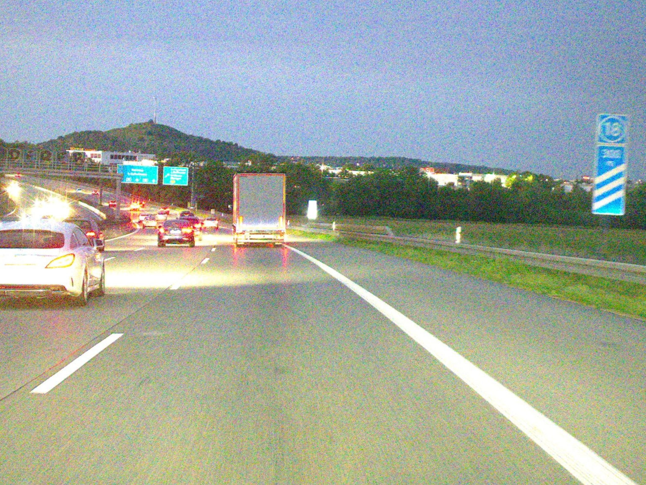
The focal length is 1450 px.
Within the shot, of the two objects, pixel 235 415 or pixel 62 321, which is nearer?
pixel 235 415

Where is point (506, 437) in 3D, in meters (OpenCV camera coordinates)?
(1.29, 1.35, 10.16)

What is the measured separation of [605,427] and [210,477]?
11.3 ft

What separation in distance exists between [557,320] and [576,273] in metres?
10.8

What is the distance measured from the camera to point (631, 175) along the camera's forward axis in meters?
31.5

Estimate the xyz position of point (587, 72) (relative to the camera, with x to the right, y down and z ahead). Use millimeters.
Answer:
(5741, -3670, 31556)

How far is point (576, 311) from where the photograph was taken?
2396 cm

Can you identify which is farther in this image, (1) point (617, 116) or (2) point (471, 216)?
(2) point (471, 216)

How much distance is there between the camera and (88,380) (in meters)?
13.5

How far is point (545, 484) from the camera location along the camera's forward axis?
822 centimetres

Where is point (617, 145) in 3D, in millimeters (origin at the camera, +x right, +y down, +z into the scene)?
(6381, -2080, 31470)

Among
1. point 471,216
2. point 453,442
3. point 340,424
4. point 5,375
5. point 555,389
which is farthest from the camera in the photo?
point 471,216

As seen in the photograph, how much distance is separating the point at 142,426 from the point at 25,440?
1017 mm

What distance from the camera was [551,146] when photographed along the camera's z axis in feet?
104

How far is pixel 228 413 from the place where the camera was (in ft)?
37.0

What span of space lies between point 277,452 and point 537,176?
23.0 meters

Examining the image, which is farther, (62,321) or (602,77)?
(602,77)

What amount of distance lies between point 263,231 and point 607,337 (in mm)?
55000

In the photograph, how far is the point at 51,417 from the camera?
1100 centimetres

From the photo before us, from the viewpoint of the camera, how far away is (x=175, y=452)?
936 cm

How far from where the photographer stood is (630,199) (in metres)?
31.5

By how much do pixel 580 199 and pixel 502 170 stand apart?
5.87 ft

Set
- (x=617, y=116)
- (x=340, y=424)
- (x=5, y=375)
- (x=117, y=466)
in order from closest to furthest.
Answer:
(x=117, y=466)
(x=340, y=424)
(x=5, y=375)
(x=617, y=116)
